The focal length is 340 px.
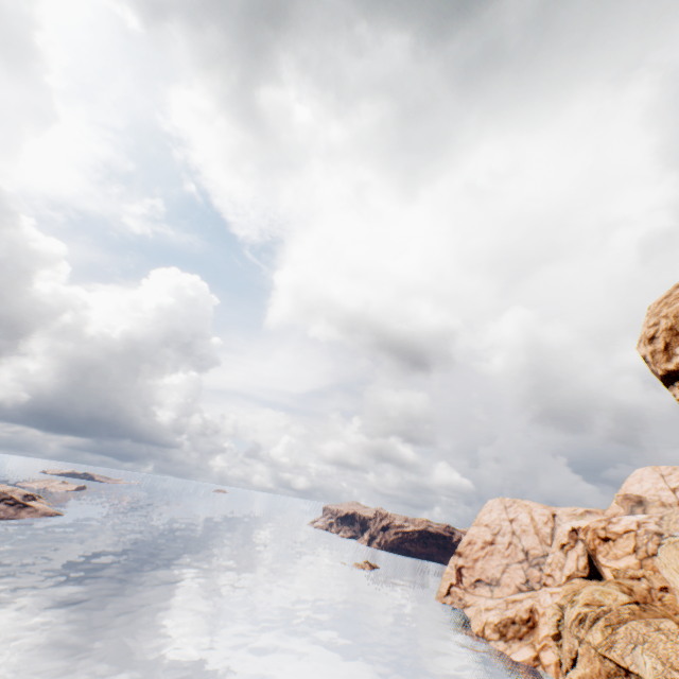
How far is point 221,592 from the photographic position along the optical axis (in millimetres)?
68625

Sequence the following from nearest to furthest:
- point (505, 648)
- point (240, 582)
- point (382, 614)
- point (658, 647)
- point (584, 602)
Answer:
point (658, 647), point (584, 602), point (505, 648), point (382, 614), point (240, 582)

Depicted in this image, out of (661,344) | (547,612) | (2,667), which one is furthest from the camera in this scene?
(547,612)

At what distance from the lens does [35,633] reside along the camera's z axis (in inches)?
1724

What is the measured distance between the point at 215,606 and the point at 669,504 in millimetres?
97468

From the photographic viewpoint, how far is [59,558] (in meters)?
72.9

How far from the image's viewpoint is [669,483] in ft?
261

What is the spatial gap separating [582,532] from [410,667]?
44.9 meters

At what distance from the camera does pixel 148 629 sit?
4947cm

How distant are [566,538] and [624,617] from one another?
28.8 meters

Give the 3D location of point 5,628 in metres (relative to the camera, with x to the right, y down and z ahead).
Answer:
(-43.12, 37.36, 43.88)

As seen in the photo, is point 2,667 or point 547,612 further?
point 547,612

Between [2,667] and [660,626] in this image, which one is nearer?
[2,667]

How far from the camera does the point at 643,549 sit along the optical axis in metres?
60.0

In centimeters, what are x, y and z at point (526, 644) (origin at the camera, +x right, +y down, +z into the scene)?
(3392, 5525, 6150)

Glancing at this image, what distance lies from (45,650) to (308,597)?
47.7 m

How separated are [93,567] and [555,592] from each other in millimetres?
94113

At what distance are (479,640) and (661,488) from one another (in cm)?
5571

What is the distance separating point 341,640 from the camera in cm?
5634

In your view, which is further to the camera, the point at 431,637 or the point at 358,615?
the point at 358,615

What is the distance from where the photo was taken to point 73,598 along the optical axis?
5531cm

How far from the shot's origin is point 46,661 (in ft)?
127

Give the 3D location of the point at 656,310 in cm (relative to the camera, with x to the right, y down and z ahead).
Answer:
(1095, -101, 1173)
